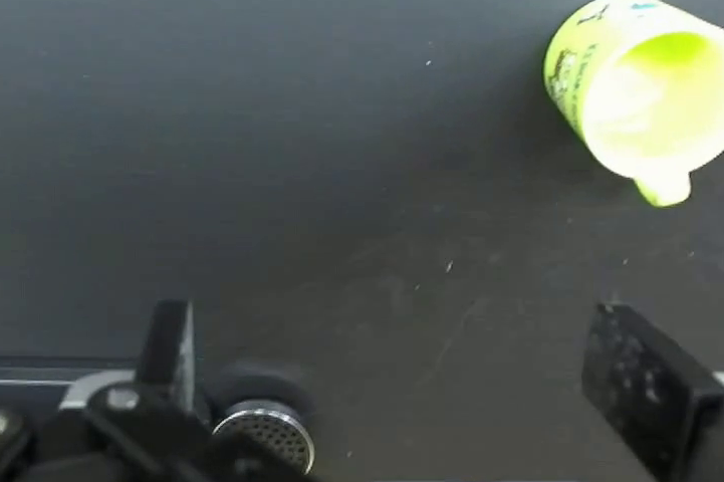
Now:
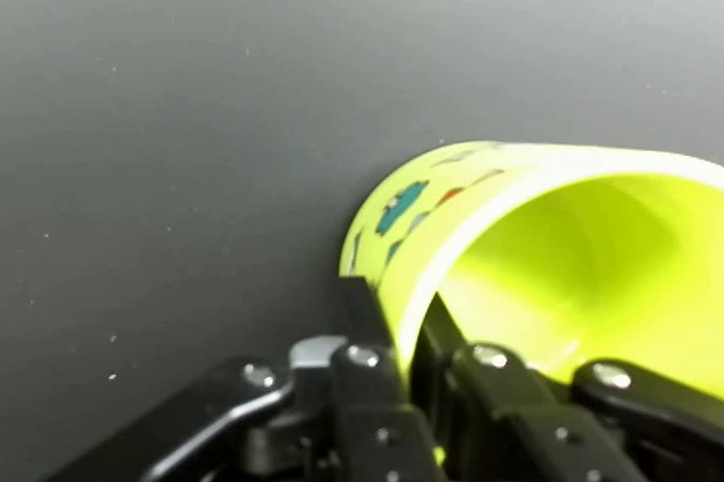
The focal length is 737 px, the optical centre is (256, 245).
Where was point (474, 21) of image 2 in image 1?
out of view
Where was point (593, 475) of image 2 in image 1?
on the gripper
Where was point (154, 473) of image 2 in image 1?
on the gripper
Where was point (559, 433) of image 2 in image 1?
on the gripper
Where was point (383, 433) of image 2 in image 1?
on the gripper
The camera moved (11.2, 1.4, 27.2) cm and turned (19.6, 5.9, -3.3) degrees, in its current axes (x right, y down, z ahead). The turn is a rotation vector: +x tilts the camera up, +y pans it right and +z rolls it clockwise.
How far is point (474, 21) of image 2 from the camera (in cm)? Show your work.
In image 1: out of view, so can't triangulate
Estimated depth ≈ 22.5 cm
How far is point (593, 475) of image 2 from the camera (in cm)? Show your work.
In image 1: it moves with the camera, so can't triangulate
Estimated depth ≈ 9.1 cm
